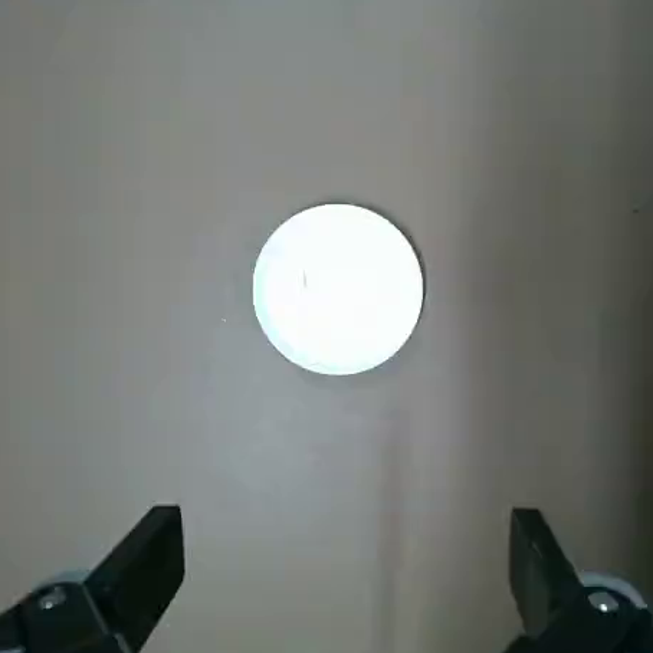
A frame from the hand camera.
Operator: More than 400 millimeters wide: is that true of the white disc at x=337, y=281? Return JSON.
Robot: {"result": false}
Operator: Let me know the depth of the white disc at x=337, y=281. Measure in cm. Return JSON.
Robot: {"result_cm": 61.6}
